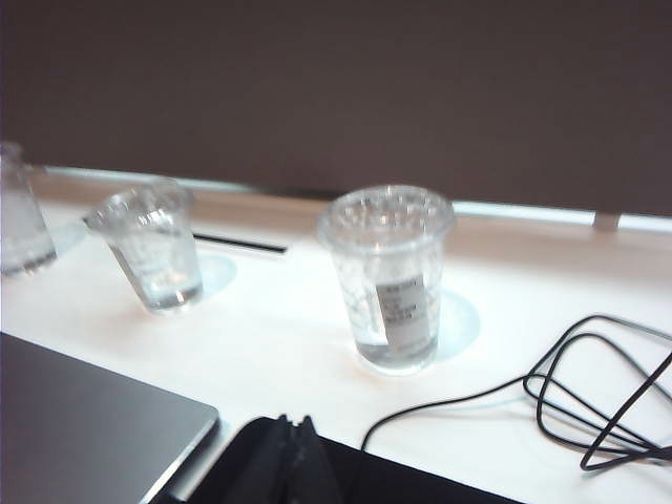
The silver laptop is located 29.4 cm from the end effector's fingertips.
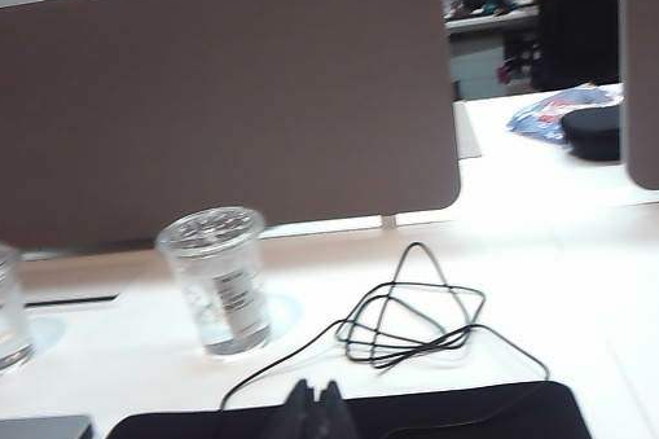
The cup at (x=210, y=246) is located 43.1 cm from the end effector's fingertips.
